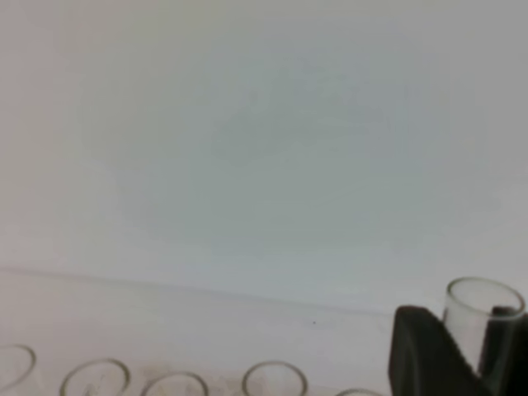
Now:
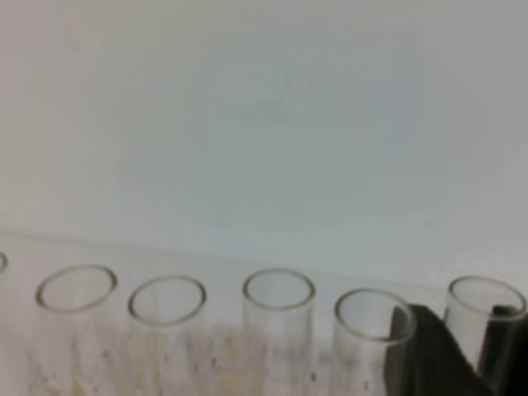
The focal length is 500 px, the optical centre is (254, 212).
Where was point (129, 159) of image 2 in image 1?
[144, 209]
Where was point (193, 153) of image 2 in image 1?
[205, 204]
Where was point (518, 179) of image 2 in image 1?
[513, 227]
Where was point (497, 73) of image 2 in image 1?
[489, 131]
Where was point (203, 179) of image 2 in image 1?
[214, 227]
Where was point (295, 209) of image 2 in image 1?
[302, 255]
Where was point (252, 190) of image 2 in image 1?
[261, 237]
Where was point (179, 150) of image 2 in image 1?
[192, 201]
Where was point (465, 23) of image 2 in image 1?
[457, 87]
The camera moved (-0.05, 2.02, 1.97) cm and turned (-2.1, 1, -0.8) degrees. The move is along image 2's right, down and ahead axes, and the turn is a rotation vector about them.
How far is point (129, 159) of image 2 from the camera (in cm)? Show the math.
In image 1: (144, 209)
Lens distortion: small
With the camera's turn undone = (144, 209) rotated by (2.1, -1, 0.8) degrees = (135, 189)
Disparity in y = 189 − 159 = 30 px
Pixels from centre = 189 − 212 = -23 px
Depth = (focal length × move down − pixels from centre × move ahead) ÷ disparity = (500 × 2.02 − (-23) × 1.97) ÷ 30 = (1010 − (-45.31)) ÷ 30 = 1055.31 ÷ 30 = 35.2 cm
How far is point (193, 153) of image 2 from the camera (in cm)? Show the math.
In image 1: (205, 204)
Lens distortion: small
With the camera's turn undone = (205, 204) rotated by (2.1, -1, 0.8) degrees = (196, 185)
Disparity in y = 185 − 153 = 32 px
Pixels from centre = 185 − 212 = -27 px
Depth = (focal length × move down − pixels from centre × move ahead) ÷ disparity = (500 × 2.02 − (-27) × 1.97) ÷ 32 = (1010 − (-53.19)) ÷ 32 = 1063.19 ÷ 32 = 33.2 cm
